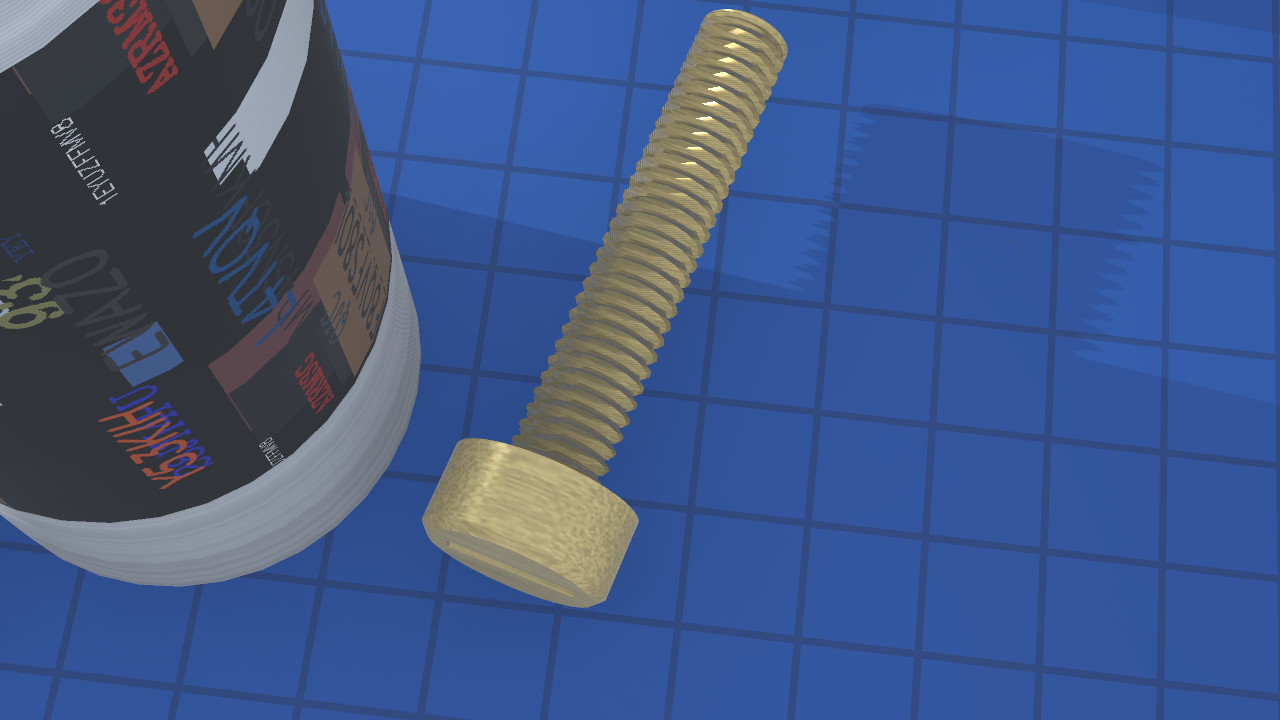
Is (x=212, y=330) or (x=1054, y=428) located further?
(x=1054, y=428)

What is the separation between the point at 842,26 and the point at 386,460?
0.11 meters

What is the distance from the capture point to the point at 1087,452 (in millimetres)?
283

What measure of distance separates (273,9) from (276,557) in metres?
0.12

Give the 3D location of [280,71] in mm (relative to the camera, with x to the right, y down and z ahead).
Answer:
(-37, -29, 175)

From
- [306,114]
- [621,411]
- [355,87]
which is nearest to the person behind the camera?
[306,114]

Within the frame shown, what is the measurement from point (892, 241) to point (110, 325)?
153mm

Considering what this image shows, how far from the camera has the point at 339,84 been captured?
0.20 metres

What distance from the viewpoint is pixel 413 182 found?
11.75 inches

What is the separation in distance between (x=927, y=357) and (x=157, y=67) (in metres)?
0.17

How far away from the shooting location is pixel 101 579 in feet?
0.90

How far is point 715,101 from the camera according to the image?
0.28m

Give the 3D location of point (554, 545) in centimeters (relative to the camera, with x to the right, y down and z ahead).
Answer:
(-1.2, 2.7, 24.7)

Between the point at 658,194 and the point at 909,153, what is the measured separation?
0.05 m

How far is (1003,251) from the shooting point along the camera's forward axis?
0.29 meters

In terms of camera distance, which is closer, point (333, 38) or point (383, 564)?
point (333, 38)

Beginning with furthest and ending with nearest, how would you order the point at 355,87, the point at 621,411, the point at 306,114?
1. the point at 355,87
2. the point at 621,411
3. the point at 306,114

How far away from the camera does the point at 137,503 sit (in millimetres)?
229

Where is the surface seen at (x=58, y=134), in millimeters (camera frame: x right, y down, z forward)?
(-49, -19, 146)

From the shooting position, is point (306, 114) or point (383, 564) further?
point (383, 564)

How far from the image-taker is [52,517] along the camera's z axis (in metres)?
0.23

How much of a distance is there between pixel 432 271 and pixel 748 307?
5.4 cm

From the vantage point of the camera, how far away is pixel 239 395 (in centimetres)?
21.3
